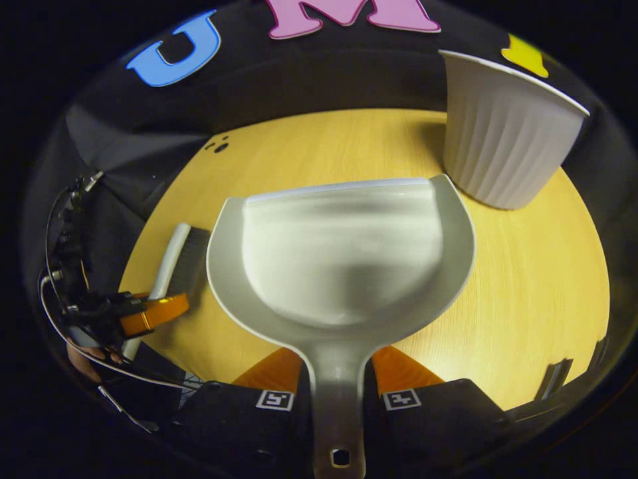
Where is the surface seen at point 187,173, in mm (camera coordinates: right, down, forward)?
(-398, -223, 522)

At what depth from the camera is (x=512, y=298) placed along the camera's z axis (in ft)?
0.578

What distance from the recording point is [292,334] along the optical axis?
126 millimetres

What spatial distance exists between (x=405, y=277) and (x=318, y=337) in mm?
80

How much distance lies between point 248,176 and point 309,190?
0.313m

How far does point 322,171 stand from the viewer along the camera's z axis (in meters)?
0.374

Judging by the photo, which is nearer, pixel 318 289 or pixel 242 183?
pixel 318 289

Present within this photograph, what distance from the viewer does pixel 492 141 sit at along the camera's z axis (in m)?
0.156

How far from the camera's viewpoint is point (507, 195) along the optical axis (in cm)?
20.3

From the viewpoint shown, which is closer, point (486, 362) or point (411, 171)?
point (486, 362)

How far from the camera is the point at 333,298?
15.5 cm

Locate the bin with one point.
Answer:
(502, 130)

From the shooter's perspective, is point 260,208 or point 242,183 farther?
point 242,183

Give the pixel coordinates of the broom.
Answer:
(172,263)

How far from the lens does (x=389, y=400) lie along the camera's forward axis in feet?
0.188

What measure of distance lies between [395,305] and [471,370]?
0.167 m

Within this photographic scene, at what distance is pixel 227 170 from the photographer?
471 mm

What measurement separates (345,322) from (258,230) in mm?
119

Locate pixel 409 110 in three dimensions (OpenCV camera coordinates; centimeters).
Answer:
(23.4, -40.1, 44.0)

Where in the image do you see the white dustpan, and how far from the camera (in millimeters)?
(341,259), 166 millimeters

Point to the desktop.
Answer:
[528, 266]
